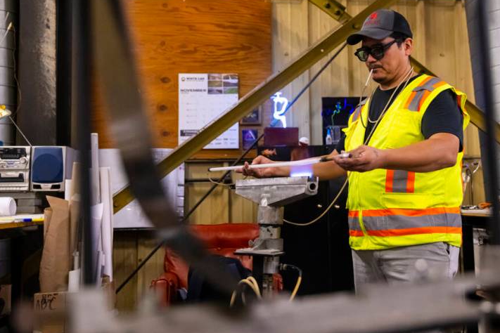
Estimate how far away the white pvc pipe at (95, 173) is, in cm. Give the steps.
Edges: (94, 132), (96, 204)
Physical span ≈ 39.4 cm
Span in the image = sqrt((96 - 94)^2 + (204 - 132)^2) = 72 px
Focal length ≈ 540 px
Depth = focal length * physical span / span in the image = 540 * 39.4 / 72 = 295.5 cm
